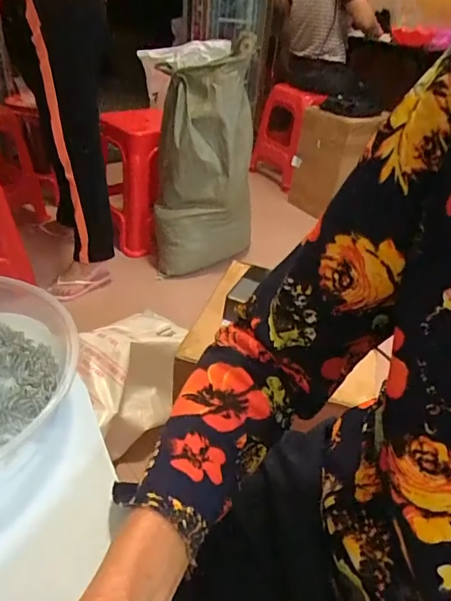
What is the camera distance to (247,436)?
287 millimetres

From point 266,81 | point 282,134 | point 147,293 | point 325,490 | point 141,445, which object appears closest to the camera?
point 325,490

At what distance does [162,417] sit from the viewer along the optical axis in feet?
3.579

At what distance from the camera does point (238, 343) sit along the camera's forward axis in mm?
317

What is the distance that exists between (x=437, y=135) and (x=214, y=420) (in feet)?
0.648

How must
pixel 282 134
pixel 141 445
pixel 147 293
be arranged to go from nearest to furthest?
pixel 141 445, pixel 147 293, pixel 282 134

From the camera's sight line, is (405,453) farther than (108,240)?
No

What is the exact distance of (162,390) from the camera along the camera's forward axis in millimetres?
1110

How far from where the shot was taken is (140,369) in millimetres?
1054

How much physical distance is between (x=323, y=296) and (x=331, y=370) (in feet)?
0.253

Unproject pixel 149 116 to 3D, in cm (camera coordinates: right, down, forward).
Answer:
(-29.7, -72.2, 176.4)

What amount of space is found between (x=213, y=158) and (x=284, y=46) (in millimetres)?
1217

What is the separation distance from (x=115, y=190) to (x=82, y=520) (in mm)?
1924

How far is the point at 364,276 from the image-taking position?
0.883ft

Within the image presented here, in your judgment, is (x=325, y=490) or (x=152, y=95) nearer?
(x=325, y=490)

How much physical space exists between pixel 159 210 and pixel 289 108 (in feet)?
3.872

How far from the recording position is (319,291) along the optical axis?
0.288m

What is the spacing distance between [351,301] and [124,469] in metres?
0.937

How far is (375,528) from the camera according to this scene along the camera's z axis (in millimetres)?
323

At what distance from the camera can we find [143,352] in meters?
1.050

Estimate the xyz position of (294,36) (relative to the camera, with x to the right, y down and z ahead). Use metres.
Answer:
(0.345, -1.325, 2.258)

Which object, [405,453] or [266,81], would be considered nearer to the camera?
[405,453]

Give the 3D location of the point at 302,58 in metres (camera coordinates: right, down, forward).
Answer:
(0.376, -1.192, 2.211)
